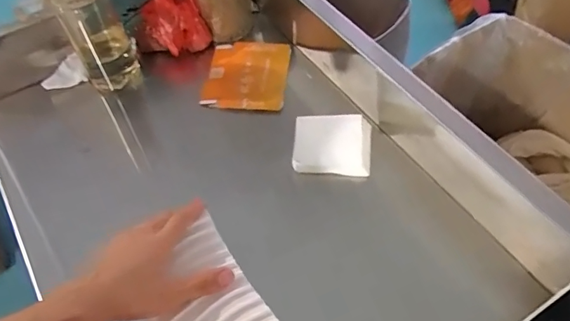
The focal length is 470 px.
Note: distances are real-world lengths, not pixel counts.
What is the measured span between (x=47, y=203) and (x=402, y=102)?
23.84 inches

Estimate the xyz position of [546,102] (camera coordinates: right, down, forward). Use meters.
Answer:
(0.557, -0.124, 0.993)

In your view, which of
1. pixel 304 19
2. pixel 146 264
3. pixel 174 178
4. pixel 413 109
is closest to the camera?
pixel 146 264

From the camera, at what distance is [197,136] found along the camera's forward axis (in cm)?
74.7

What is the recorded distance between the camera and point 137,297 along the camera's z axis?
421 millimetres

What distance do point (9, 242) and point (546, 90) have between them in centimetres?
188.8

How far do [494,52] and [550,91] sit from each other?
141 mm

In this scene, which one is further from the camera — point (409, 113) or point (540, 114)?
point (540, 114)

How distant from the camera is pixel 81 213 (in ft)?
2.59

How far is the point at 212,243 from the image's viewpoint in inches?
19.36

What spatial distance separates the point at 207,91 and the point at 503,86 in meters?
0.67

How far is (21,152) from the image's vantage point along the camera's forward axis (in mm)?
750

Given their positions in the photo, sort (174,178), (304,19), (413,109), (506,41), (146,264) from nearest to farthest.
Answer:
(146,264) < (413,109) < (174,178) < (304,19) < (506,41)

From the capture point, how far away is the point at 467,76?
1053 millimetres

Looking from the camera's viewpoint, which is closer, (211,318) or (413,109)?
(211,318)

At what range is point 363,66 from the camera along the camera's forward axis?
0.73 meters

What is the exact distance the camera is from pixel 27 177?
2.516 ft

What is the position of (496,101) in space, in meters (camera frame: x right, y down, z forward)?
(0.482, -0.134, 1.063)

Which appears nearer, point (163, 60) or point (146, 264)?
point (146, 264)

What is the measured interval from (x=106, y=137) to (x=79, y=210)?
0.14 m

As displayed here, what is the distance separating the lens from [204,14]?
758 mm

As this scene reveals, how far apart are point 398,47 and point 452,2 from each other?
122.0 centimetres

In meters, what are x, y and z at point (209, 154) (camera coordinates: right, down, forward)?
(-0.119, -0.010, 0.738)
